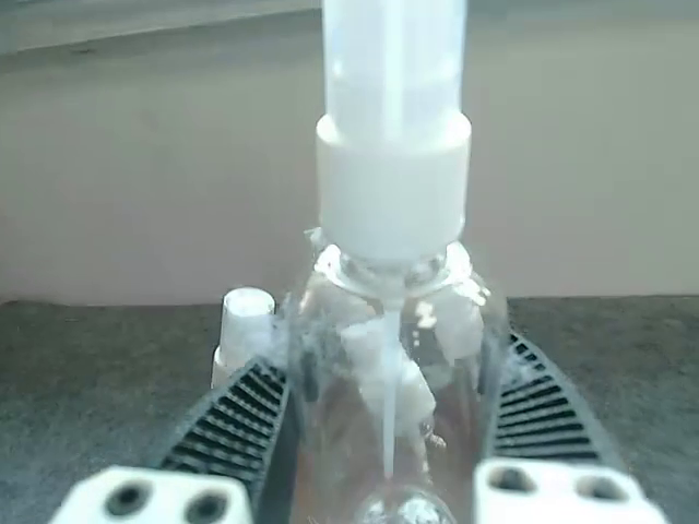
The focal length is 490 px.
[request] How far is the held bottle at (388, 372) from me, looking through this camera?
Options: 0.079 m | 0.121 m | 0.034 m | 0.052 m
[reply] 0.079 m
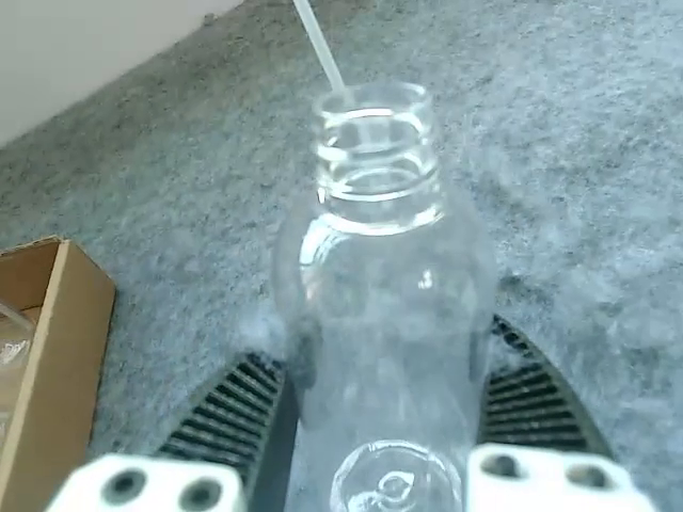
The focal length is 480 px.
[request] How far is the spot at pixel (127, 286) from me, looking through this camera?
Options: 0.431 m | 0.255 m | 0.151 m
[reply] 0.255 m
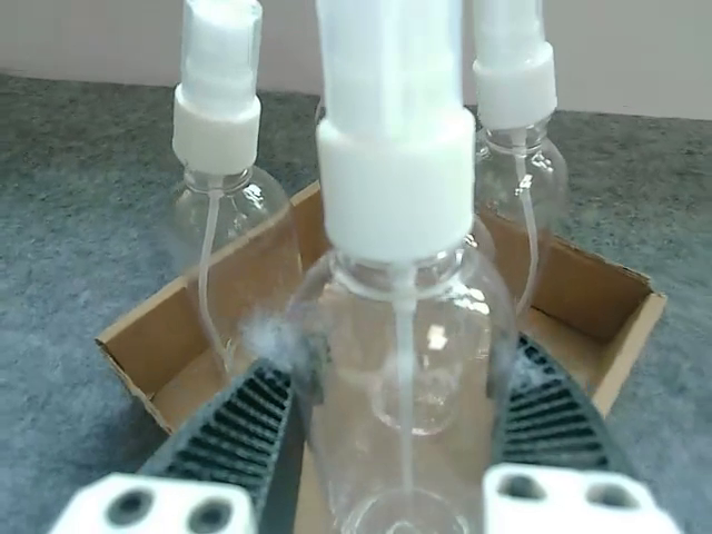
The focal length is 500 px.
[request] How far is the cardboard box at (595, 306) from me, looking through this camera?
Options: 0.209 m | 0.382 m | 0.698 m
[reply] 0.209 m
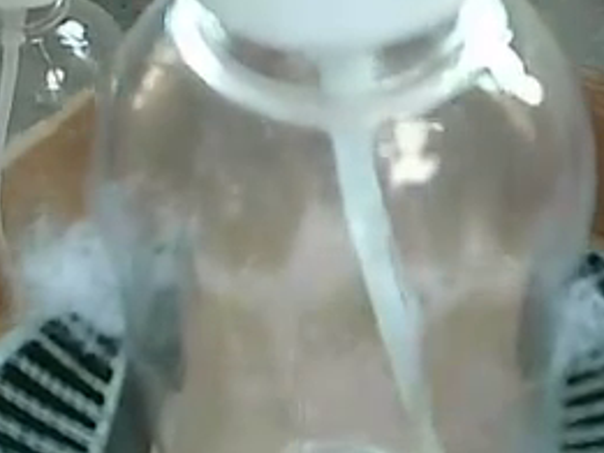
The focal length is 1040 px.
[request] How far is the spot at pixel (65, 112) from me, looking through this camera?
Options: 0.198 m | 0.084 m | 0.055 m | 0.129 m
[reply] 0.198 m
